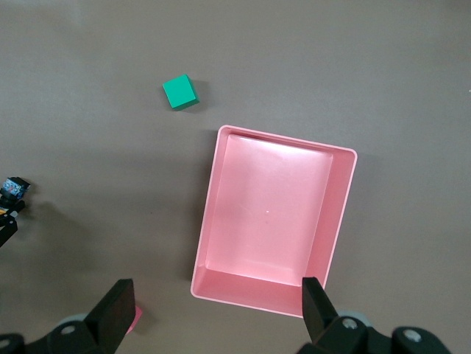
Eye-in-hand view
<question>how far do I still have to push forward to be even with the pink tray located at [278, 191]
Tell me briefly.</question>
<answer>430 mm or so.</answer>
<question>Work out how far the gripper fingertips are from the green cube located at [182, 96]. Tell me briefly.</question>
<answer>433 mm from the fingertips.</answer>
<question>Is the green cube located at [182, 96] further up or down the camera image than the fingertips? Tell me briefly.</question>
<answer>The green cube located at [182, 96] is further up in the camera image.</answer>
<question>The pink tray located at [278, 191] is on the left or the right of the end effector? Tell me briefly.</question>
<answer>Right, I think.</answer>
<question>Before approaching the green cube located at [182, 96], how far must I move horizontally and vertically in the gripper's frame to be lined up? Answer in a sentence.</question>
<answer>Move the gripper 88 mm to the left and 168 mm up.</answer>
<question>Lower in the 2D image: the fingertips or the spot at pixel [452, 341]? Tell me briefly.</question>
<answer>The spot at pixel [452, 341] is lower in the 2D image.</answer>
